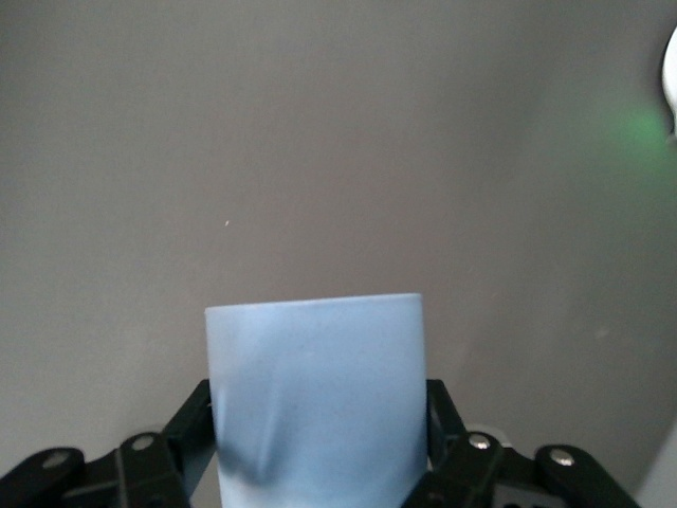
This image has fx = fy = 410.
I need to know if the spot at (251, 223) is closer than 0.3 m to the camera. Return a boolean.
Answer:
false
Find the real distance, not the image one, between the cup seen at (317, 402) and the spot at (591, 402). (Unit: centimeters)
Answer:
61.3 cm
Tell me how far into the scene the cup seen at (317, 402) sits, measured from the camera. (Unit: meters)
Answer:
Looks like 0.114 m.
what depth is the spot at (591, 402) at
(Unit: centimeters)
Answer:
Roughly 57.7 cm from the viewpoint.
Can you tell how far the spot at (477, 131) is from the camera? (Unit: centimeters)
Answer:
Roughly 48.7 cm from the viewpoint.
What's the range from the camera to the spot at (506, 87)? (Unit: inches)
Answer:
It's 18.9 in away.
